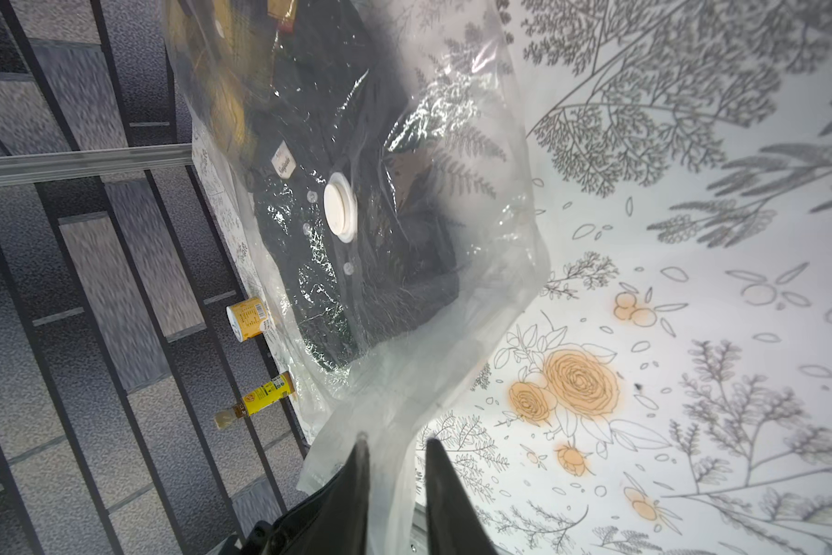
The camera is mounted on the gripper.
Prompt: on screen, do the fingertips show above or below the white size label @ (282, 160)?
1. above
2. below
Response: 2

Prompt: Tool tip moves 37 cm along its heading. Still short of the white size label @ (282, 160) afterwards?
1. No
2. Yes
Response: 1

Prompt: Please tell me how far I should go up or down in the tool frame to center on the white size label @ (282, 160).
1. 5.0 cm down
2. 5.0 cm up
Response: 2

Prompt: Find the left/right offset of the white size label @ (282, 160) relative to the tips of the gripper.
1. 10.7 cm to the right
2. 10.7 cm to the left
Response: 2

